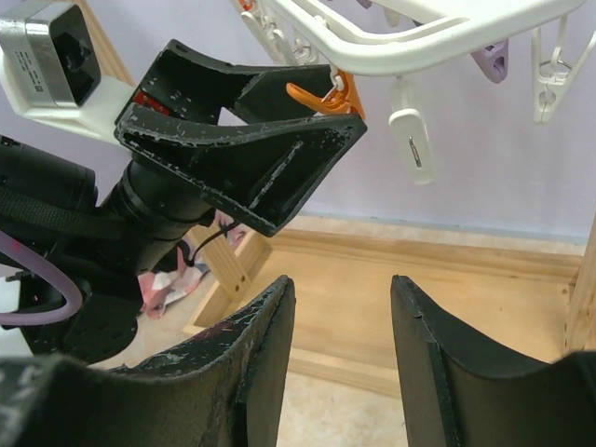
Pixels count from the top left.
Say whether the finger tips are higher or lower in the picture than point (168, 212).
lower

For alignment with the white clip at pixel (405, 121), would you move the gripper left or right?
right

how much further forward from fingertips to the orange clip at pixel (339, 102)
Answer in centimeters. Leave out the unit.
12.9

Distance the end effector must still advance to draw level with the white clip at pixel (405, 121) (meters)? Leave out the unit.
0.074

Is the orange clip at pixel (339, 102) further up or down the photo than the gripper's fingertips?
up

